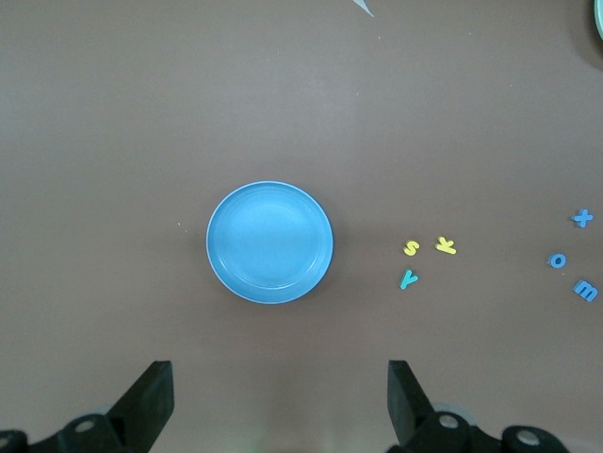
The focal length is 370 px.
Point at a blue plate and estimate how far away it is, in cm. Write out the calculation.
Position in the image: (268, 230)
Edges: (206, 242), (332, 242)
Size in pixels = 332 - 206 = 126 px
Real size ≈ 19.8 cm
Distance = focal length · real size / size in pixels = 370 · 19.8 / 126 = 58.1 cm
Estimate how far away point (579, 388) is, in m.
0.66
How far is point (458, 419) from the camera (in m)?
0.10
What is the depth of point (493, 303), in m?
0.62
